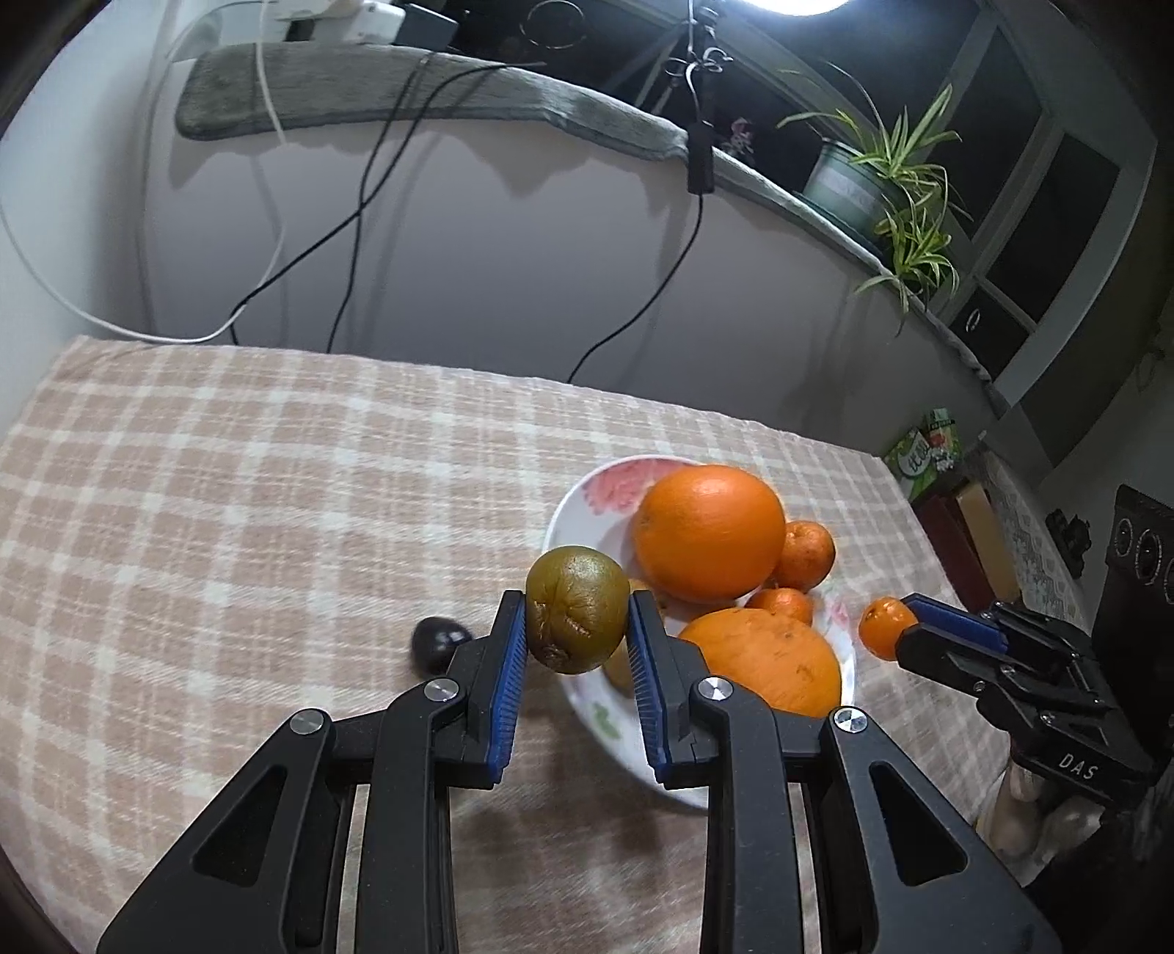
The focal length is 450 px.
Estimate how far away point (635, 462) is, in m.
0.227
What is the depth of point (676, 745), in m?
0.067
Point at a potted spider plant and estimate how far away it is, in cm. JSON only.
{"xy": [870, 180], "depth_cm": 37.4}
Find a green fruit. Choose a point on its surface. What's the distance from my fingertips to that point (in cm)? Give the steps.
Where the fingertips would meet: pixel (577, 606), depth ≈ 13.1 cm
Green fruit: pixel (577, 591), depth ≈ 11.0 cm
Ahead = object depth − fingertip depth = 11.0 − 13.1 = -2.1 cm
Right of the fingertips ≈ 0.0 cm
Down from the fingertips ≈ -0.9 cm
Distance = √(ahead² + right² + down²) = √((-2.1)² + 0.0² + (-0.9)²) = 2.3 cm
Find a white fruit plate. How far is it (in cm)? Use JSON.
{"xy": [596, 508], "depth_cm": 20.7}
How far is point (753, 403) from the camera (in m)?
0.589
